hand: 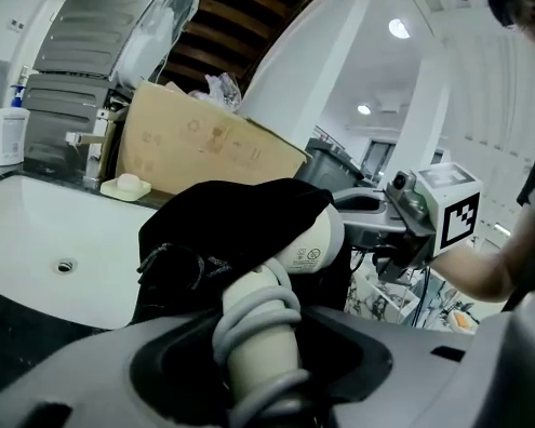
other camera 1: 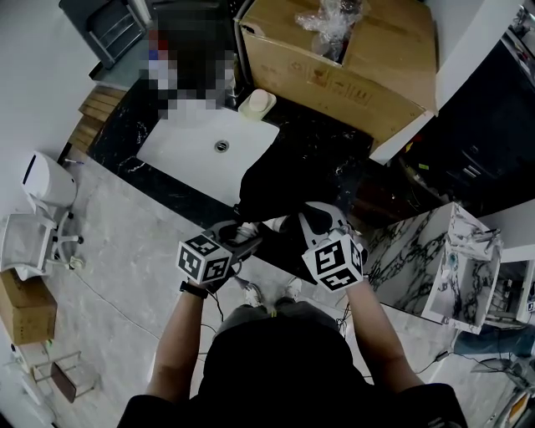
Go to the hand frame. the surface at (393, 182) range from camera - 17.7 centimeters
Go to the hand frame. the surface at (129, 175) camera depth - 33.8 centimeters
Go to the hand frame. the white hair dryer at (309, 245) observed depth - 11.9 centimeters
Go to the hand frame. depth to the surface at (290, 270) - 11.5 centimeters
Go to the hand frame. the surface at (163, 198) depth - 37.9 centimeters
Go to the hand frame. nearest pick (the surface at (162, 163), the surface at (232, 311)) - the surface at (232, 311)
